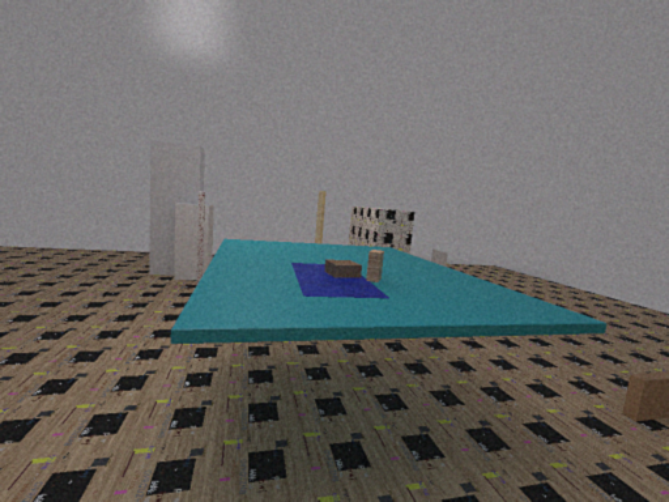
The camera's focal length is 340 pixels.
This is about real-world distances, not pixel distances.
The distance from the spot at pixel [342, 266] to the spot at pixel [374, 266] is 10 centimetres.
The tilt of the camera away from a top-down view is 82°.
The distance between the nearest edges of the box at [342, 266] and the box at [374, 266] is 3 centimetres.
